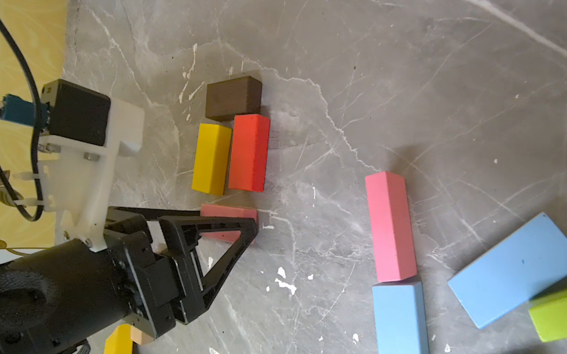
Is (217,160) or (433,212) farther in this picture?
(217,160)

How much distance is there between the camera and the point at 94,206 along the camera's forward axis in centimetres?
21.2

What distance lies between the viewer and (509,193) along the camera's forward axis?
0.152m

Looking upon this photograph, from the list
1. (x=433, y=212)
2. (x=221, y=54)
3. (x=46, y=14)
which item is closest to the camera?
(x=433, y=212)

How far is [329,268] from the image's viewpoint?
0.228 m

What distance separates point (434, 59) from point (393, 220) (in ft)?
0.334

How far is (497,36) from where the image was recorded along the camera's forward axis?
0.555 ft

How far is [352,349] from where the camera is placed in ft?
0.677

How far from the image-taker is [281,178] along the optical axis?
272 millimetres

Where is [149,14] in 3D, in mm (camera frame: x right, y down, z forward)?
(-155, -181, 452)

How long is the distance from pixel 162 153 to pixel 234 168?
14.6cm

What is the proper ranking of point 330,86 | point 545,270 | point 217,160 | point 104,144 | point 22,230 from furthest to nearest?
point 22,230 → point 217,160 → point 330,86 → point 104,144 → point 545,270

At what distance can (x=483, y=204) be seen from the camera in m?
0.161

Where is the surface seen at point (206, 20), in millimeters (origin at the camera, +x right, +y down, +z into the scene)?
(-73, -148, 369)

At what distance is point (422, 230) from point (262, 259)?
14.4 centimetres

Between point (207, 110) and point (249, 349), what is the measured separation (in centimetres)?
20.8

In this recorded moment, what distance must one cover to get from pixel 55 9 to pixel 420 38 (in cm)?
67.3

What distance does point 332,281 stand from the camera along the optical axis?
8.85 inches

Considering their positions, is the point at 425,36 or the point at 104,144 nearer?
the point at 425,36

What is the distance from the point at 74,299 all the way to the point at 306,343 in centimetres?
14.8

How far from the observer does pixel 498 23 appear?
170mm

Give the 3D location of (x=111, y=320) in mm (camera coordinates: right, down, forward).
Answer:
(-106, 87, 218)

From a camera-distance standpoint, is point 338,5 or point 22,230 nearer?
point 338,5
